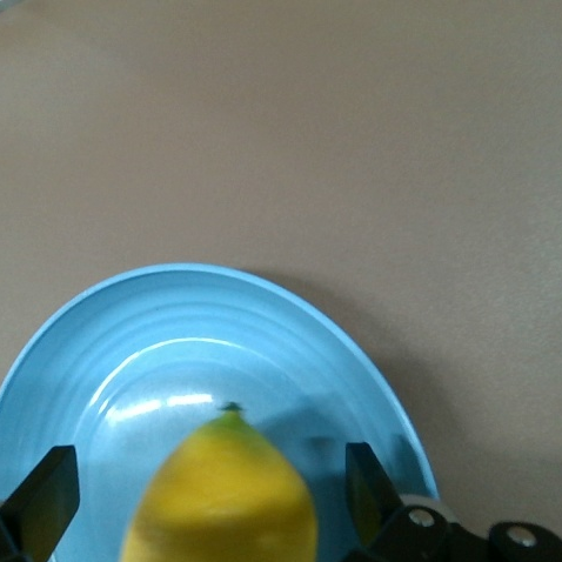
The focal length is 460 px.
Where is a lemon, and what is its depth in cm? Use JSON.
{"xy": [223, 507], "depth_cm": 13.8}
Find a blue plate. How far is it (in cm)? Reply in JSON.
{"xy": [182, 306], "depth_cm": 18.6}
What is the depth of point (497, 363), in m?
0.158
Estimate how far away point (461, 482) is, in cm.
15.8
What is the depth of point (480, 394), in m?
0.159
